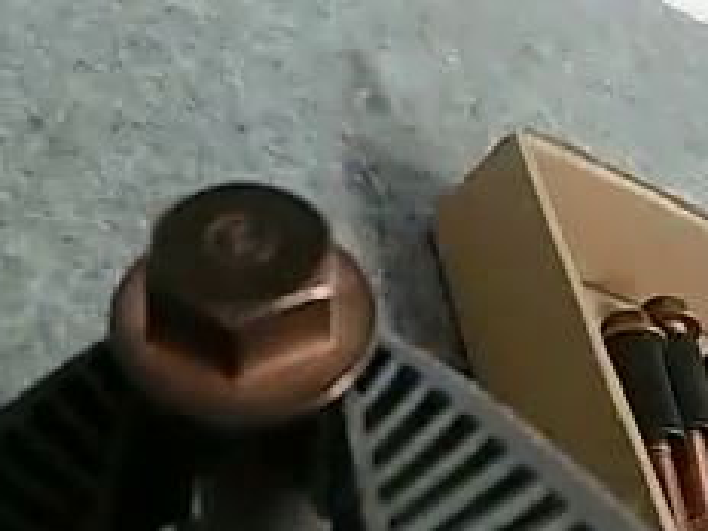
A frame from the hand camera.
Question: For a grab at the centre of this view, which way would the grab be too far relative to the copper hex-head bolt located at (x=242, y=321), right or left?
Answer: Right.

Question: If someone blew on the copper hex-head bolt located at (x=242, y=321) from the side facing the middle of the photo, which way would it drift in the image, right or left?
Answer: Left.

